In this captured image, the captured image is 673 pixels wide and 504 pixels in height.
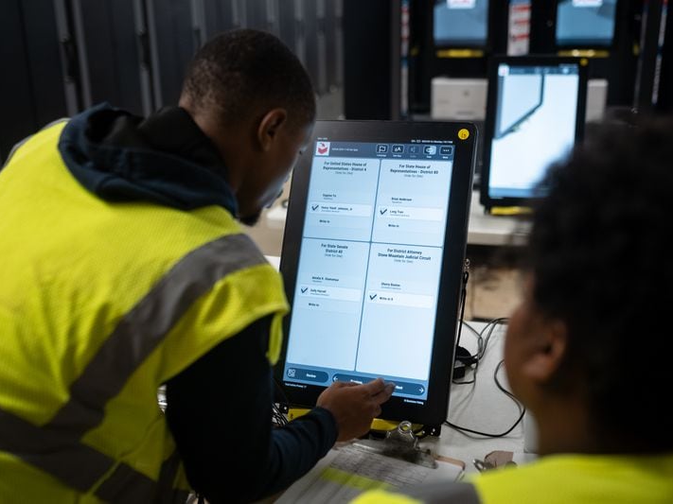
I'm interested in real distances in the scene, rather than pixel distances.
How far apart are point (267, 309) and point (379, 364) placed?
14.6 inches

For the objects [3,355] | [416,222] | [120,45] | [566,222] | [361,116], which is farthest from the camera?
[361,116]

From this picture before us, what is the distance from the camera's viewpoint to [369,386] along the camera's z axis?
1021mm

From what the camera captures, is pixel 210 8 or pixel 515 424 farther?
pixel 210 8

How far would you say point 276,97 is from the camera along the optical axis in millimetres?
926

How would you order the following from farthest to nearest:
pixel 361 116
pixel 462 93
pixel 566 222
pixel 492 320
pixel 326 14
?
1. pixel 326 14
2. pixel 361 116
3. pixel 462 93
4. pixel 492 320
5. pixel 566 222

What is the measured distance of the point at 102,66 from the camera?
11.8ft

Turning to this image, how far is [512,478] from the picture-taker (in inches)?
20.1

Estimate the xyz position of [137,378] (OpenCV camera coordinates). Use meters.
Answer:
(-0.21, 0.13, 0.74)

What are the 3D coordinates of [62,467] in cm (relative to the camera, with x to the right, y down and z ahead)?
(-30, 23, 76)

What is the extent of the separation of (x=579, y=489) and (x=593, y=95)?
103 inches

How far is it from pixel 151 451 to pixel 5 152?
8.69ft

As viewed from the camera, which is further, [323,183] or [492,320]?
[492,320]

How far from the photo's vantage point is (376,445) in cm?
106

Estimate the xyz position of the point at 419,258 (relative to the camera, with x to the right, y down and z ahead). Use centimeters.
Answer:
(13, 1, 107)

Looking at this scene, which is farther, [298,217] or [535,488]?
[298,217]

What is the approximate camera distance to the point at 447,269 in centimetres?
105

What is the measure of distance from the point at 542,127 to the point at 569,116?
8cm

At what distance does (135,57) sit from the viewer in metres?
3.88

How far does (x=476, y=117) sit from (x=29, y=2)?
1.99 metres

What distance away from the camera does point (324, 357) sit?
3.57 feet

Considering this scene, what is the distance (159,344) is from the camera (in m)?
0.72

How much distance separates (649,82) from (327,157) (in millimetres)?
3341
